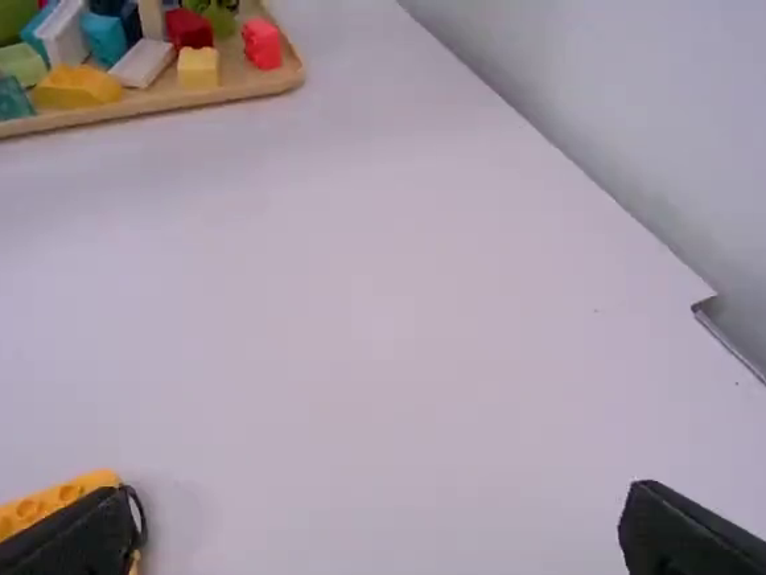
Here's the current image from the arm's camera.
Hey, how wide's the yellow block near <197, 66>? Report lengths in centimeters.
Best guess: 3.4 cm.
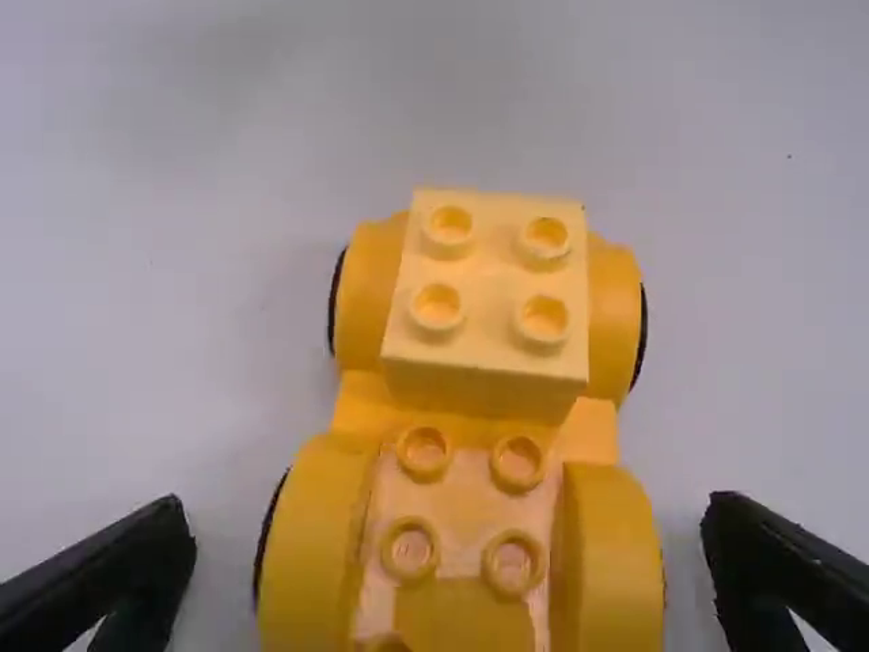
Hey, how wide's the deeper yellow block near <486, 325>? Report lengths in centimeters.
Best guess: 3.2 cm.
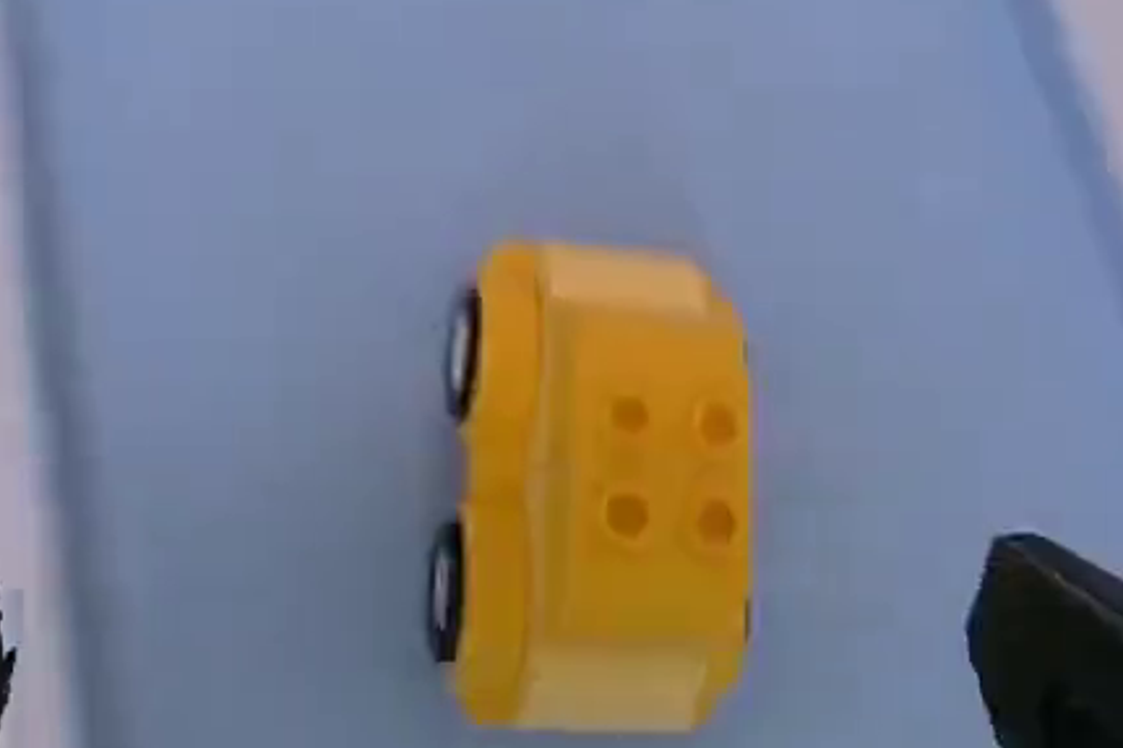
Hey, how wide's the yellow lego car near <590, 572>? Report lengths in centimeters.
Best guess: 5.2 cm.
